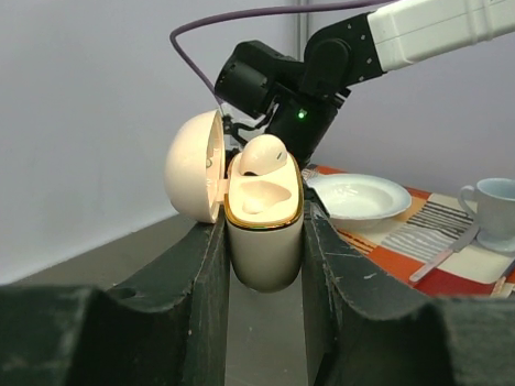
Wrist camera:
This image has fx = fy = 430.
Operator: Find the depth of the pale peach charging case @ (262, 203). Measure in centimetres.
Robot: 11.7 centimetres.
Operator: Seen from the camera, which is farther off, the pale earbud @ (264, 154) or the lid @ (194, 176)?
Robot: The pale earbud.
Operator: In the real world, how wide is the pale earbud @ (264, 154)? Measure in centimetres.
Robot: 1.5 centimetres.
